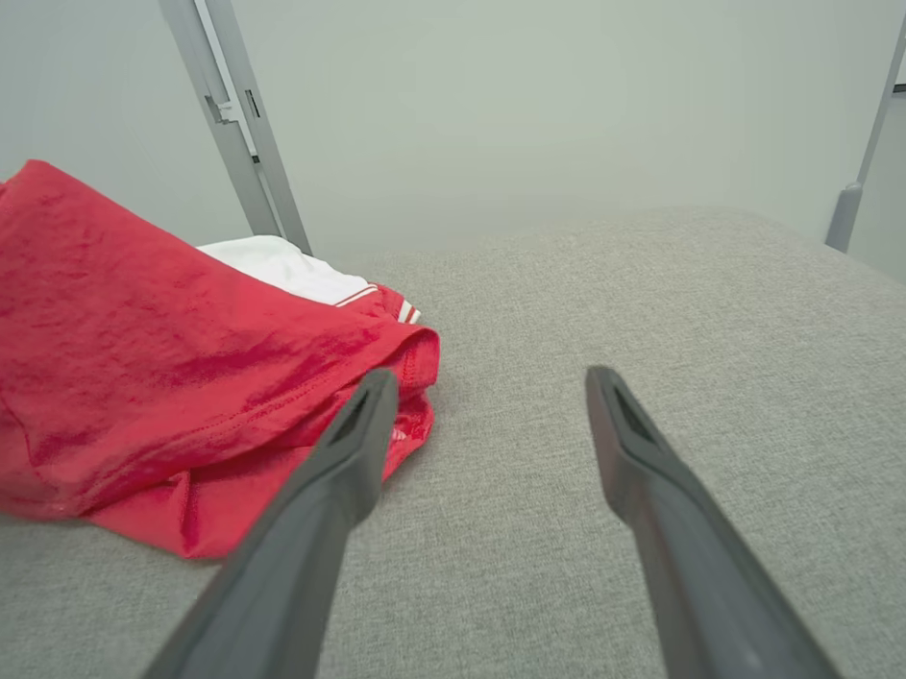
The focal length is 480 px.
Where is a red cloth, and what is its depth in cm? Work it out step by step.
Pixel: (142, 380)
Edge pixels: (130, 537), (199, 251)
Size in pixels = sqrt((199 - 130)**2 + (537 - 251)**2) = 294 px
Real size ~ 13.4 cm
Depth = focal length * real size / size in pixels = 480 * 13.4 / 294 = 21.9 cm
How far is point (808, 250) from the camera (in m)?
0.384
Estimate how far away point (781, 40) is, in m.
0.676
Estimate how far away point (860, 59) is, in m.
0.704
